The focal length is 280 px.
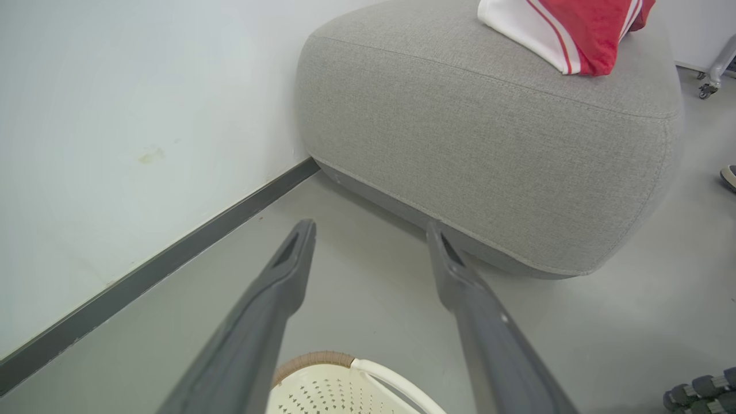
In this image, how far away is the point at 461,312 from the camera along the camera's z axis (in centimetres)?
9.4

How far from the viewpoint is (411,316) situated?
18.14 inches

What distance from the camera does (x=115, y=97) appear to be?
13.37 inches

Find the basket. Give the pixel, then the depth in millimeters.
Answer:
[321,382], 299 millimeters

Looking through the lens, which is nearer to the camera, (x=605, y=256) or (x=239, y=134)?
(x=605, y=256)

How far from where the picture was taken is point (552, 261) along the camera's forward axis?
0.367 meters

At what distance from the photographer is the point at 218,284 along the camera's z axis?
0.494 meters

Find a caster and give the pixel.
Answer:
[704,89]

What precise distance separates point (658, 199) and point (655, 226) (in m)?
0.429

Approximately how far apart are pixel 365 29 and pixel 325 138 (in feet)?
0.599

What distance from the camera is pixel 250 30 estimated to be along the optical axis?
0.436m

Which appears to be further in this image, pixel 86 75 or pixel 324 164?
pixel 324 164

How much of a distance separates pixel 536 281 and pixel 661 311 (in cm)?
21.6

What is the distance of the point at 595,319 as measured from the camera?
1.473 ft

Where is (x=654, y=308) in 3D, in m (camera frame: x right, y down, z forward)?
(0.498, 0.155, 0.460)

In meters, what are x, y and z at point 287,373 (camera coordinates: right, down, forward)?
(-0.079, 0.149, 0.267)

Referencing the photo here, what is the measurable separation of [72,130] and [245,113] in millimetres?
241

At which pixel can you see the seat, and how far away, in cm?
(489, 144), 33.3 cm

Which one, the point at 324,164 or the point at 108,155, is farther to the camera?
the point at 324,164

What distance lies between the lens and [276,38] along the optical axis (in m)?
0.477

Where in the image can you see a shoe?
(729,175)
